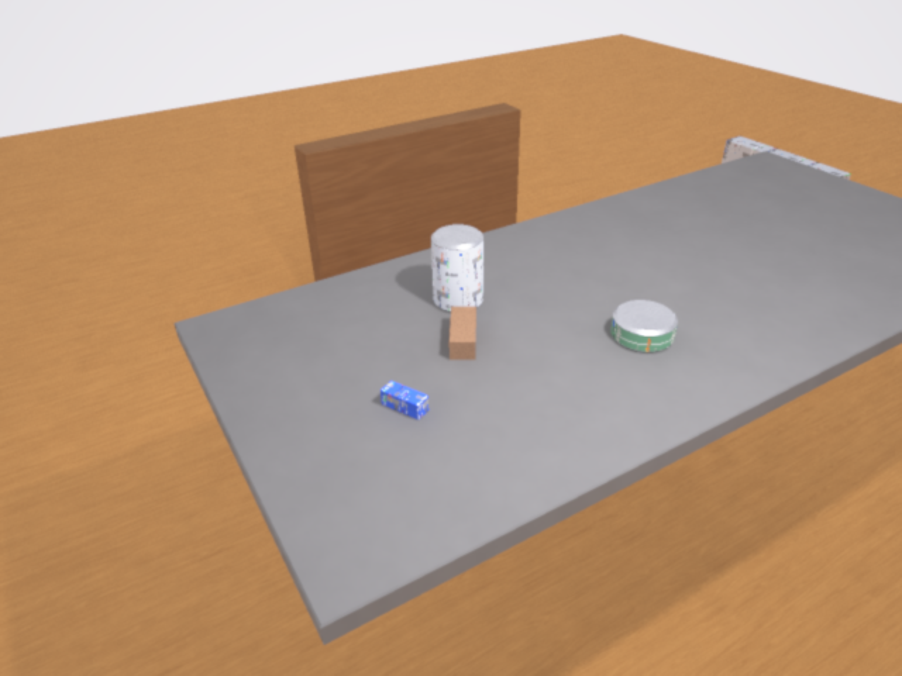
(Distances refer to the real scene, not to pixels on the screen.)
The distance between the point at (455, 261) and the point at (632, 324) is 0.253 m.
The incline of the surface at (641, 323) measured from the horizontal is 1 degree.
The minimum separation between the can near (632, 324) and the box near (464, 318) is 0.186 m.
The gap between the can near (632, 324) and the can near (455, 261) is 0.192 m.
